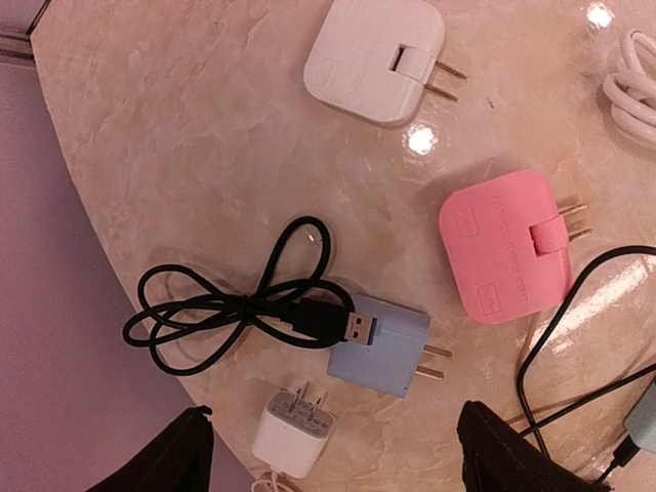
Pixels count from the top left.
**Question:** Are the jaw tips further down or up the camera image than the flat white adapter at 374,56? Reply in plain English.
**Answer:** The jaw tips are further down in the camera image.

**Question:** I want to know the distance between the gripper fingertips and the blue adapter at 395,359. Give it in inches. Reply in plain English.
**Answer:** Estimated at 2.9 inches.

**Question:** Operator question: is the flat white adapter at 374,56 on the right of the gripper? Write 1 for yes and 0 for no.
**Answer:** 1

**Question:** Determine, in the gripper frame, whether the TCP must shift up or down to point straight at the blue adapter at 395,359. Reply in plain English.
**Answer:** Move the gripper down.

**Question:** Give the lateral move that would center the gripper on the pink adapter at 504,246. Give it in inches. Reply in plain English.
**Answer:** 3.0 inches right, more or less.

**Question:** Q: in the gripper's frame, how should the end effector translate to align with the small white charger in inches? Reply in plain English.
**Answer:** Go 0.8 inches left and 3.6 inches down.

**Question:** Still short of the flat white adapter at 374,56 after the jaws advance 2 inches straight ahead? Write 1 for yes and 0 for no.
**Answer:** 1

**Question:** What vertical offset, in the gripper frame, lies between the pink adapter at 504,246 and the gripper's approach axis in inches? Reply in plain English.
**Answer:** About 0.9 inches up.

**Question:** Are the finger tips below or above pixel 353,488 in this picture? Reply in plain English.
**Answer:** The finger tips appear above pixel 353,488 in the picture.

